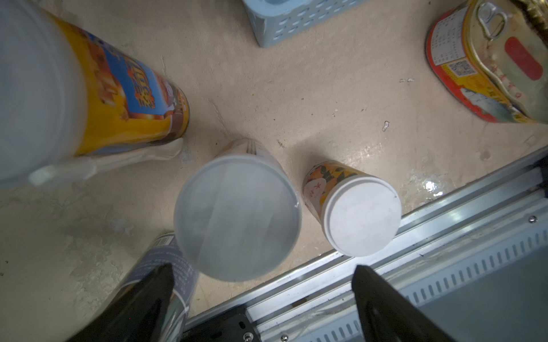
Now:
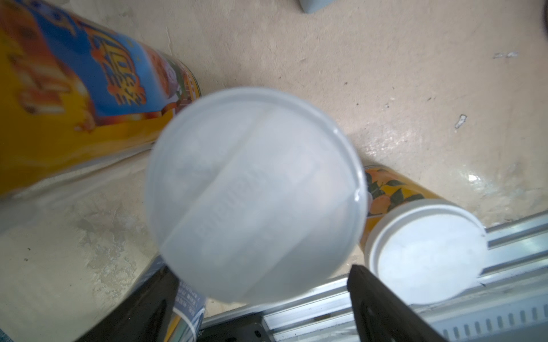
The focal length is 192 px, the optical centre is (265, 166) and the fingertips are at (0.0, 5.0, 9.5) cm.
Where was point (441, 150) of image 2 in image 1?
[376, 148]
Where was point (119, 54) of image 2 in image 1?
[140, 74]
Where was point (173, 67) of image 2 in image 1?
[170, 85]
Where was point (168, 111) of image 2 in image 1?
[168, 116]
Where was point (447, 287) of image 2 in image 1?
[380, 239]
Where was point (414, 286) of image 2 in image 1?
[357, 240]
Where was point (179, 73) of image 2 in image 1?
[174, 89]
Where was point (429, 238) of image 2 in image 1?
[361, 201]
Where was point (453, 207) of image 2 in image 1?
[374, 178]
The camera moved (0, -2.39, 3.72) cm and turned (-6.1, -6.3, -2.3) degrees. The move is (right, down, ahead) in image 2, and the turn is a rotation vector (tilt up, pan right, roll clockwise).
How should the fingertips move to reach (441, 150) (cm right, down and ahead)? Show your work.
Match in image 1: (376, 148)
Lens distortion: small
Corrected for the turn = (376, 148) rotated by (6.1, 6.3, 2.3) degrees = (409, 130)
Shift in x = 409 - 441 = -32 px
Pixels from centre = 409 - 265 = 144 px
Depth = (focal length × move right - pixels from centre × move ahead) / shift = (192 × 0 - 144 × 3.72) / (-32) = (0 - 535.68) / (-32) = -535.68 / (-32) = 16.7 cm
Right of the camera = (x - centre x) × depth / focal length = (441 - 265) × 16.7 / 192 = 15.3 cm
Down from the camera = (y - centre y) × depth / focal length = (150 - 166) × 16.7 / 192 = -1.4 cm
Offset = (right, down, depth) - fingertips = (15.3, -1.4, 16.7) - (0.0, 5.0, 9.5) = (15.3, -6.4, 7.2) cm
Would closing now pinch that exact spot? no
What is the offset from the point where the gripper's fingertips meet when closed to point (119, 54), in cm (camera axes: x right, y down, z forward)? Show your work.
Match in image 1: (140, 74)
Lens distortion: small
Corrected for the turn = (140, 74) rotated by (6.1, 6.3, 2.3) degrees = (166, 50)
Shift in x = 166 - 119 = 47 px
Pixels from centre = 166 - 265 = -99 px
Depth = (focal length × move right - pixels from centre × move ahead) / shift = (192 × 0 - (-99) × 3.72) / 47 = (0 - (-368.28)) / 47 = 368.28 / 47 = 7.8 cm
Right of the camera ≈ -6.0 cm
Down from the camera ≈ -4.3 cm
Offset = (right, down, depth) - fingertips = (-6.0, -4.3, 7.8) - (0.0, 5.0, 9.5) = (-6.0, -9.3, -1.7) cm
Would closing now pinch that exact spot? no
